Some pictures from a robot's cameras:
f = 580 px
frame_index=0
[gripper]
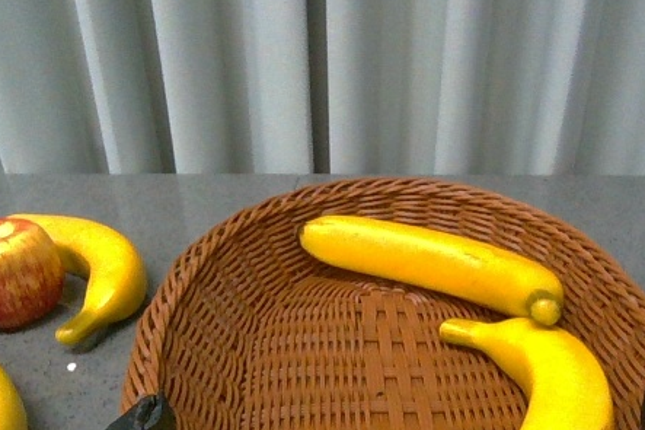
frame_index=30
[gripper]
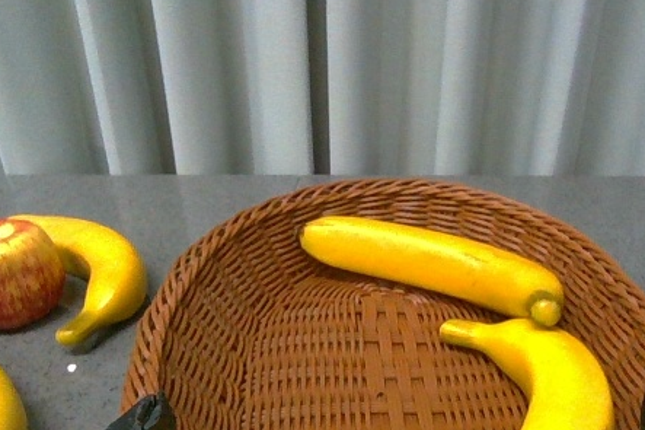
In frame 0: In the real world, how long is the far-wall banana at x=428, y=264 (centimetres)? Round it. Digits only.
18
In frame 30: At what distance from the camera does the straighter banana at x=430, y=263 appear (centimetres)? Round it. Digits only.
38
